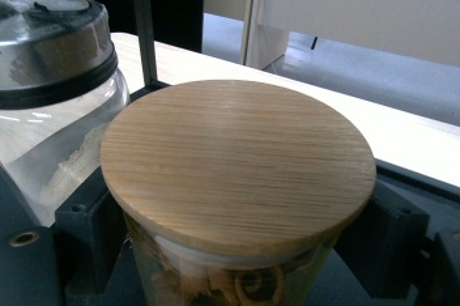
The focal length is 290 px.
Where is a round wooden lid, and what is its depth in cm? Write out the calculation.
Position in the image: (238, 157)
Opposite edges: (100, 157), (374, 179)
Apparent size = √((374 − 100)² + (179 − 157)²) = 275 px
Real size ≈ 6.1 cm
Distance from the camera = focal length × real size / apparent size = 290 × 6.1 / 275 = 6.4 cm
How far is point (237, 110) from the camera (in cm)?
8.2
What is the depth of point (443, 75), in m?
1.747
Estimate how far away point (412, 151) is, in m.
0.232
